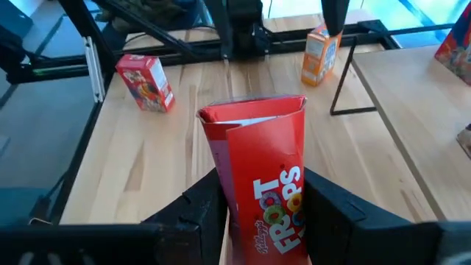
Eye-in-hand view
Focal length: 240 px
depth from camera for the orange box at (322, 44)
Answer: 18.5 in.
Need to know how long the red box at (140, 68) is before moving on.
Answer: 5.3 in.
